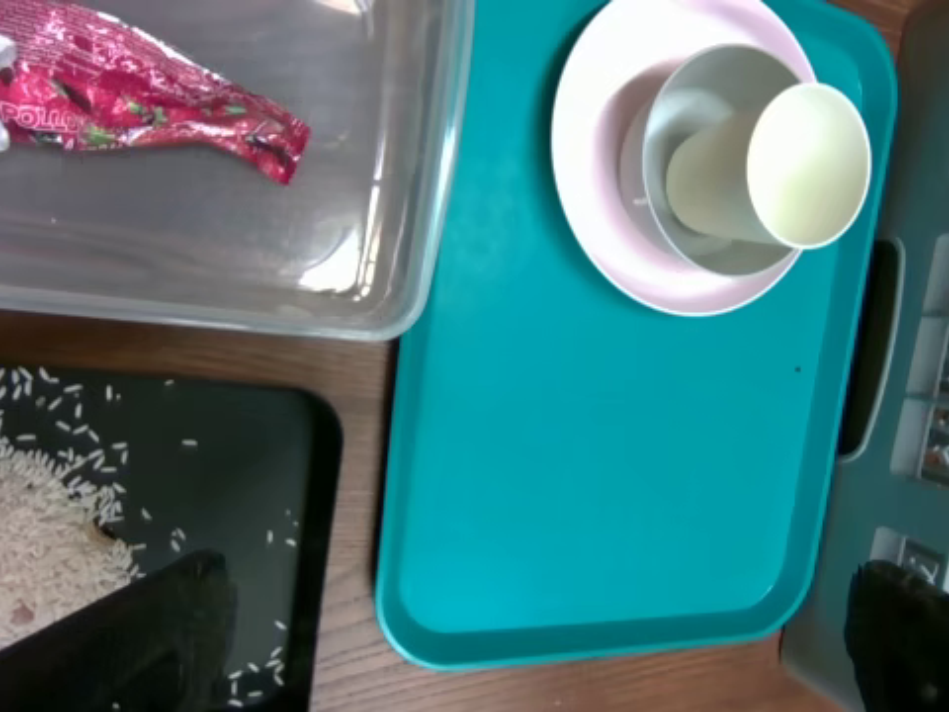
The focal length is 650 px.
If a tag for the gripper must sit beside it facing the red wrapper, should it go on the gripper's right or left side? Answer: left
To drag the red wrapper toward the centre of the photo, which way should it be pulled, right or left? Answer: right
